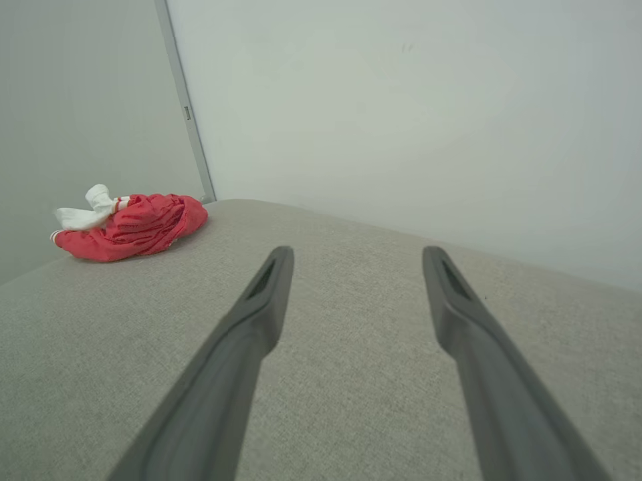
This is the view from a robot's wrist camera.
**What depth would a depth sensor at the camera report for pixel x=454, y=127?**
~533 mm

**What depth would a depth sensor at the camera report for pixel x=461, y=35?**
~474 mm

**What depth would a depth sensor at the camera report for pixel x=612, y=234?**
~437 mm

